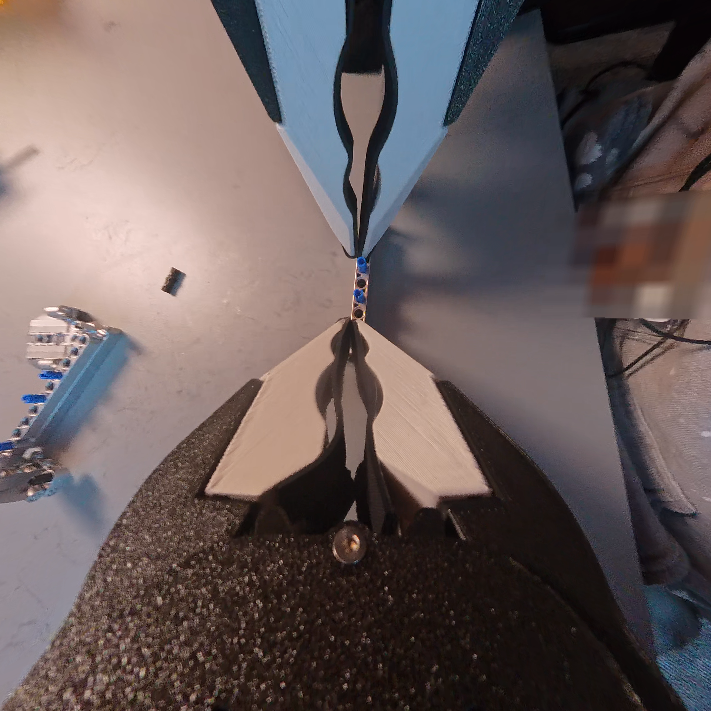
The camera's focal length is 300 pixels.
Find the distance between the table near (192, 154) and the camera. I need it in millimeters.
194

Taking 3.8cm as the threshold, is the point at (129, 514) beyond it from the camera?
Yes

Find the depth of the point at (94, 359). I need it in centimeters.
18.1

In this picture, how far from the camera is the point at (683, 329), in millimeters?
128

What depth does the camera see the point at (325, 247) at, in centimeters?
17.7

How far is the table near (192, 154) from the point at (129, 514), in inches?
8.6

